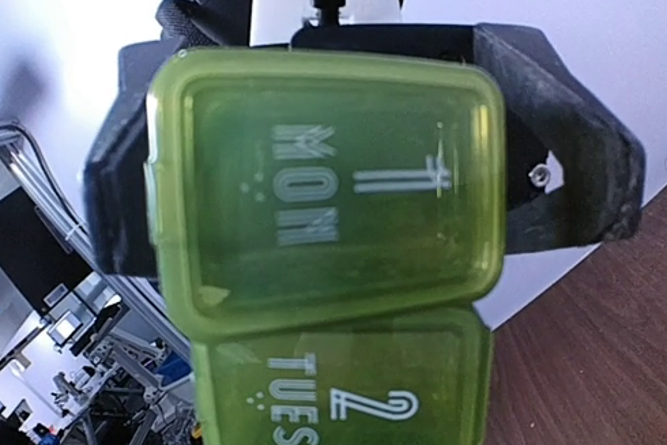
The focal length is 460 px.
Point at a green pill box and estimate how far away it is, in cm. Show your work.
Position in the image: (326, 308)
Edge pixels: (166, 306), (473, 306)
Span in pixels = 473 - 166 = 307 px
Actual span ≈ 4.2 cm
Distance = focal length × actual span / span in pixels = 460 × 4.2 / 307 = 6.3 cm
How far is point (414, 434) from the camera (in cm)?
6.6
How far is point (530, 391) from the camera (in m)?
0.497
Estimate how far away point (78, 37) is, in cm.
56.7
